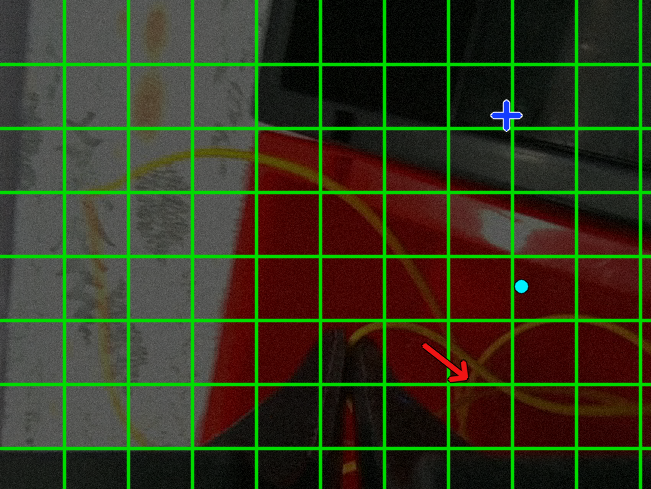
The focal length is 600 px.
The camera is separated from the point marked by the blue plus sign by 189 mm.
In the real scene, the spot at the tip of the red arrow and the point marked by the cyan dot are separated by 39 mm, point to point.
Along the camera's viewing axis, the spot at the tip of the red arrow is 201 mm out.
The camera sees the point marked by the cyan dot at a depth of 185 mm.
